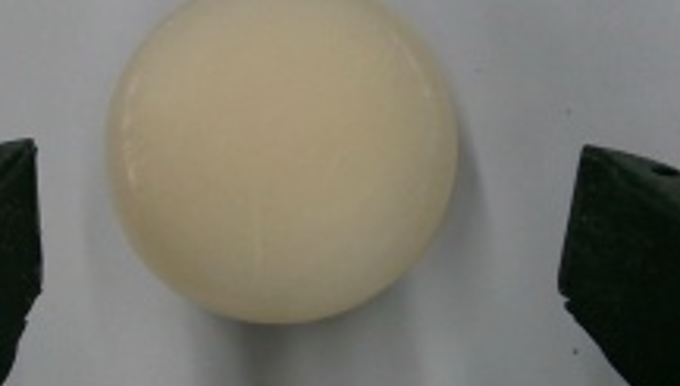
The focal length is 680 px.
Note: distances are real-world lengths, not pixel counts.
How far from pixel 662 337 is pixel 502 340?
82 millimetres

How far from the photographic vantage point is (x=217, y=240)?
11.4cm

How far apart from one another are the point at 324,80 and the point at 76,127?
6.6 centimetres

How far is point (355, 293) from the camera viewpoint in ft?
0.386

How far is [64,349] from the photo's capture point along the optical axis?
14.4cm

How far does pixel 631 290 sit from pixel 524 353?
3.14 inches

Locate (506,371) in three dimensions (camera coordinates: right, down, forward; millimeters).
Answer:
(33, 36, 152)

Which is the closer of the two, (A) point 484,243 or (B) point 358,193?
(B) point 358,193

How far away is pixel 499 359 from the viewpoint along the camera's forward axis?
0.500 feet

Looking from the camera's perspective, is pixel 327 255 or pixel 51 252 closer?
pixel 327 255

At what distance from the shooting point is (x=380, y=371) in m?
0.150

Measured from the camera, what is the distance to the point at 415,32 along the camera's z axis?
0.162m

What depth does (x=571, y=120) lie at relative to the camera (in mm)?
162

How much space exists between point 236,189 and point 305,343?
1.87 inches

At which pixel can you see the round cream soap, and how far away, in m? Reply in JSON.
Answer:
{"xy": [283, 145], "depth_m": 0.118}

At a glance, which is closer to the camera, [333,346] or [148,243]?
[148,243]

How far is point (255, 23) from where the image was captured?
0.124m

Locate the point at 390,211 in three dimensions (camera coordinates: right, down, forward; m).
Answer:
(0.008, 0.003, 0.118)
